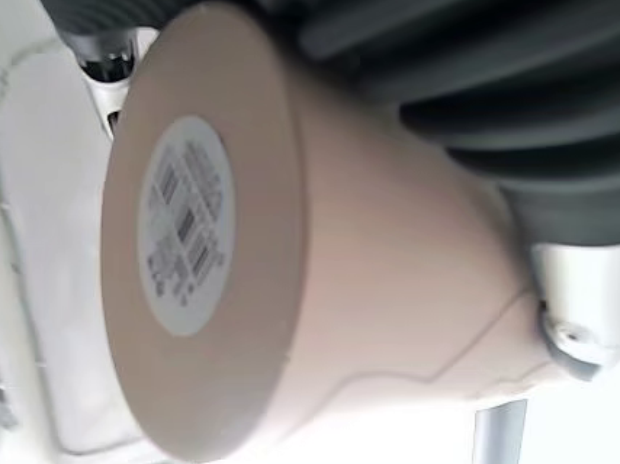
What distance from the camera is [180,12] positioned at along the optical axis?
0.087m

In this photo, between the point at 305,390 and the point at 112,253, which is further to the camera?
the point at 112,253

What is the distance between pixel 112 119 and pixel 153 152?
1.23 inches

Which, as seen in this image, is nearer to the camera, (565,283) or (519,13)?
(519,13)

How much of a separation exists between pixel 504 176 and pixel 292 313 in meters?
0.039

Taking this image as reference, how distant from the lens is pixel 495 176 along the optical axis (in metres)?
0.074

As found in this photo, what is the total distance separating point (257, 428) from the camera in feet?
0.217

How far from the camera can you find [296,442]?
71 millimetres

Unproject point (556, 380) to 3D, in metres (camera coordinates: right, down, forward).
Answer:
(0.059, 0.036, 0.110)

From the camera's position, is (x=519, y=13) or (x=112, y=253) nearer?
(x=519, y=13)

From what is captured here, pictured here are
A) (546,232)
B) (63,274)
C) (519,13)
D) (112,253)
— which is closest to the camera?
(519,13)

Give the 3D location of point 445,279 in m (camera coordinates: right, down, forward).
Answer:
(0.025, 0.009, 0.085)

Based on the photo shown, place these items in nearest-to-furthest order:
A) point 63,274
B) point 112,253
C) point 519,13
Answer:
point 519,13 → point 112,253 → point 63,274

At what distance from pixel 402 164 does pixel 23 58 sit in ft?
2.491

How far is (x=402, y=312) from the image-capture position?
7.9 centimetres

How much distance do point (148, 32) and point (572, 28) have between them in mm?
84

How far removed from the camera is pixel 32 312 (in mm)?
688

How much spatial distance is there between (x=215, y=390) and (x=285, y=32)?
0.058 meters

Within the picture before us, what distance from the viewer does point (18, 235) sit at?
0.671 m

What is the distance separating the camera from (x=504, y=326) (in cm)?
9.6

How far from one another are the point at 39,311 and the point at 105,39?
730 millimetres

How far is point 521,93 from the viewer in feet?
0.212

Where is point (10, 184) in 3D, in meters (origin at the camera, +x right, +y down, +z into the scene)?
(-0.447, -0.071, 0.660)
